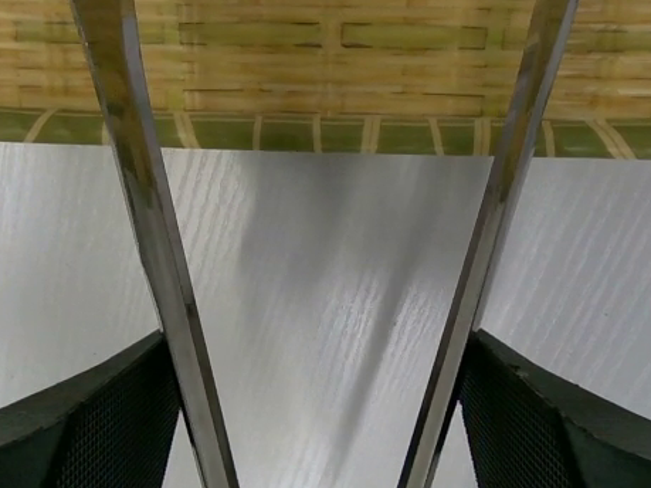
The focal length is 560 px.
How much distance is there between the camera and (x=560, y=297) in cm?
17.4

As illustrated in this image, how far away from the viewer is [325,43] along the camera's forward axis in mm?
147

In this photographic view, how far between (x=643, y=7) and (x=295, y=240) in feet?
0.361

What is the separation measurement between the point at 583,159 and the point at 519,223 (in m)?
0.025

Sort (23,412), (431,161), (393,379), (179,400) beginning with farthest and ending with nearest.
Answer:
(393,379) > (431,161) > (179,400) > (23,412)

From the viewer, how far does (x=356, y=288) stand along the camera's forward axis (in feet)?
0.578

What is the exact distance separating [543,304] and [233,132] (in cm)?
10.9

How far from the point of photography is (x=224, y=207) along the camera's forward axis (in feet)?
0.555

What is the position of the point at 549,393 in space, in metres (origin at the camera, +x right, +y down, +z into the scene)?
(0.039, 0.026, 0.095)

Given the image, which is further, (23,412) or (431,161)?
(431,161)

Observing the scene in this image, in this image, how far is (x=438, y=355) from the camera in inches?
6.81

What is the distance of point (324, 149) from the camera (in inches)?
6.00

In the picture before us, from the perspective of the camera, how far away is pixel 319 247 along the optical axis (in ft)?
0.565

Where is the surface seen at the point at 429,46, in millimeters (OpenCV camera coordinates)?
(27, -51, 145)

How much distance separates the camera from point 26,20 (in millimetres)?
143

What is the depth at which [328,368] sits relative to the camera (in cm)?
18.7

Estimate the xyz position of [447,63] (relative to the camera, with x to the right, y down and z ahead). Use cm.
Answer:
(3.2, -4.7, 14.6)

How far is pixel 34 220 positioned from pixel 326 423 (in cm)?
11.7

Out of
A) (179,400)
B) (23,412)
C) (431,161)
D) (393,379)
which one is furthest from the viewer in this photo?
(393,379)

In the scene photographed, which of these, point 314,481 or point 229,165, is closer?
point 229,165

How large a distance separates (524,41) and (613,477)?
11.1 centimetres

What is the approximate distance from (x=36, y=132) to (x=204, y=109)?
4.4 cm
